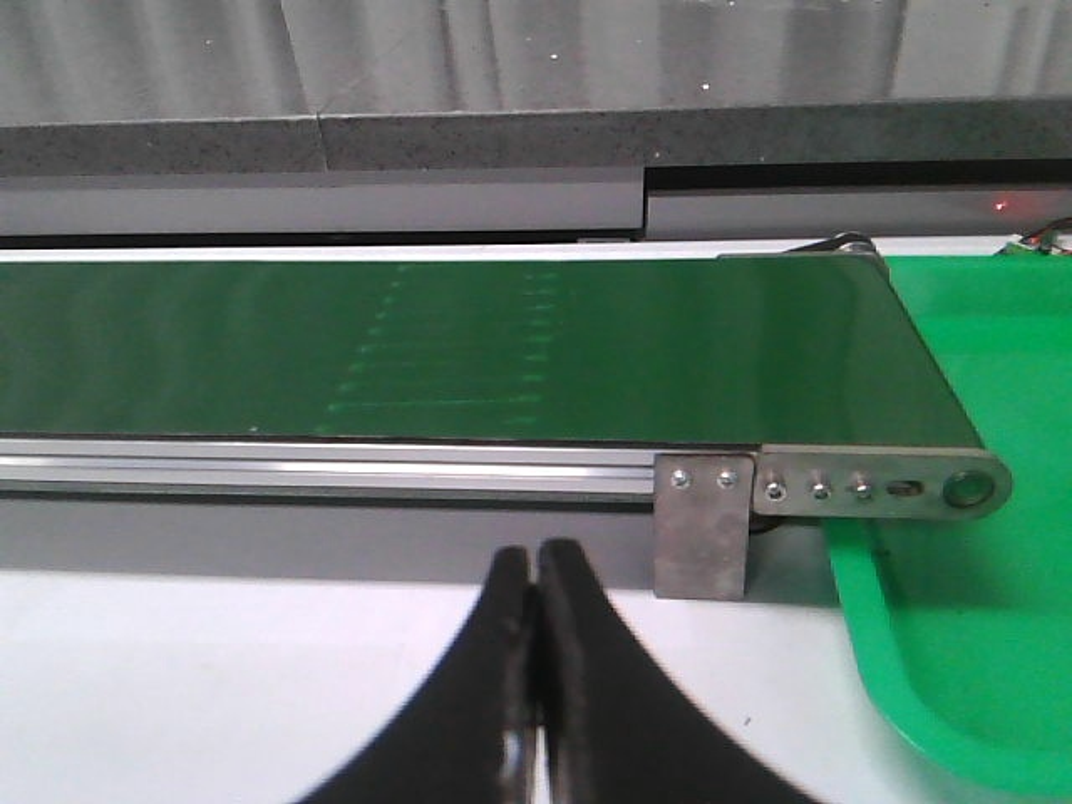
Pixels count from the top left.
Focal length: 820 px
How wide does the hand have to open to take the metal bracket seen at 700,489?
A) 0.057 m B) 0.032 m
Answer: B
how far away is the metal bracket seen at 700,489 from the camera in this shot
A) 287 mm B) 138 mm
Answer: A
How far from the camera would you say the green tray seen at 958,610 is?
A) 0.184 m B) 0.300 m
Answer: B
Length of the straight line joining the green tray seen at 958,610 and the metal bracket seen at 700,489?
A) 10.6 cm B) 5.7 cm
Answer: A
